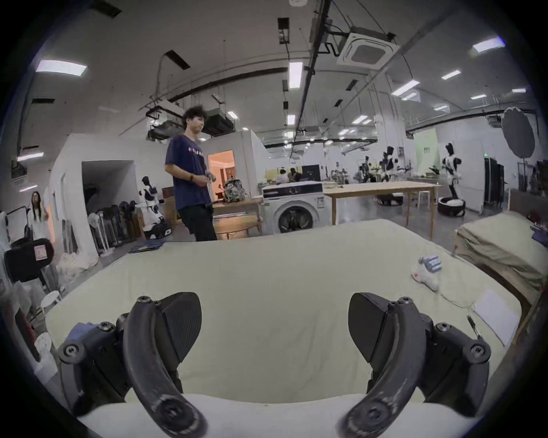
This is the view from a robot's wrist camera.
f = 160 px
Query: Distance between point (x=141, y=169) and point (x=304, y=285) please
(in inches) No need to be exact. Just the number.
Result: 230
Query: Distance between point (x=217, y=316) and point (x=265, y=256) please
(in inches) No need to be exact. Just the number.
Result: 16
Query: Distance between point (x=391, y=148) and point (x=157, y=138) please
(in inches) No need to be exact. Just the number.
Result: 307
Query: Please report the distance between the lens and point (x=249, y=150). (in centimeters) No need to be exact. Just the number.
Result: 613
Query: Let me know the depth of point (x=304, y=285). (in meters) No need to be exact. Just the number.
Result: 0.53
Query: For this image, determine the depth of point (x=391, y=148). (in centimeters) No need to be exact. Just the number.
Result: 324
